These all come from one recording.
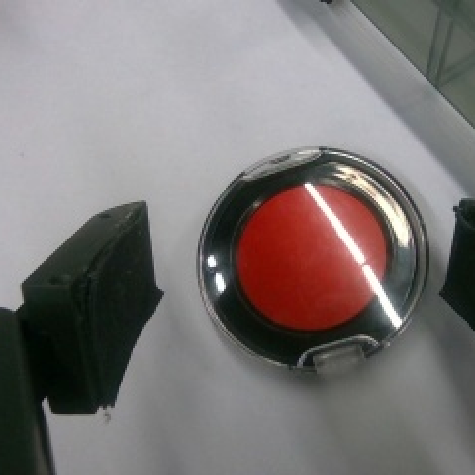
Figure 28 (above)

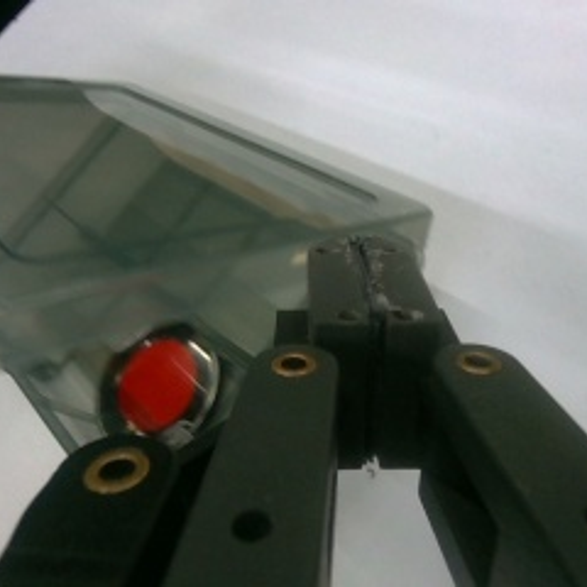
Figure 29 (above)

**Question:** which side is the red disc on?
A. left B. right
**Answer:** A

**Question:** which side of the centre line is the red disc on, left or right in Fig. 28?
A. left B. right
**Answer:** B

